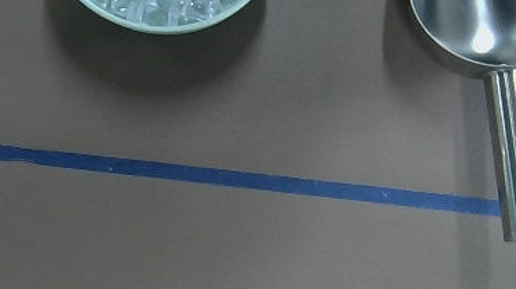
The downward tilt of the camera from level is 83 degrees.
